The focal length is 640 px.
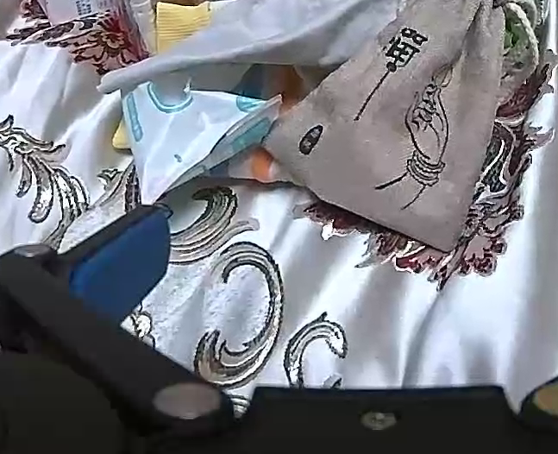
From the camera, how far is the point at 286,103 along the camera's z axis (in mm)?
305

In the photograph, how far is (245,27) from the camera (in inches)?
12.05

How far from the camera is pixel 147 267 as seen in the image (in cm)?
13.1

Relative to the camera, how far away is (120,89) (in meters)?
0.284

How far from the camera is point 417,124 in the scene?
11.52 inches

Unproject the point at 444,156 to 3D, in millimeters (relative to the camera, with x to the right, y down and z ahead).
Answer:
(78, -33, 296)

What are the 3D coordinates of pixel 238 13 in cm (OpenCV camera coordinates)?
(-2.2, -10.7, 31.3)

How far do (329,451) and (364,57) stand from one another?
0.852ft

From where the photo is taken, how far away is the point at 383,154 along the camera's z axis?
294 millimetres

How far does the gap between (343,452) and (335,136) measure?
0.244 m

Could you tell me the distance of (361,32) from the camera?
11.90 inches

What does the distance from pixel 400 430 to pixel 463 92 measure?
259 millimetres

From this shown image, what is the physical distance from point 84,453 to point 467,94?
274mm

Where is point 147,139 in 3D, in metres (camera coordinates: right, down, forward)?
(-0.057, -0.036, 0.273)

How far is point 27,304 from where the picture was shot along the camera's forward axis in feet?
0.279

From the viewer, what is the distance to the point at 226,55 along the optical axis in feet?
0.953
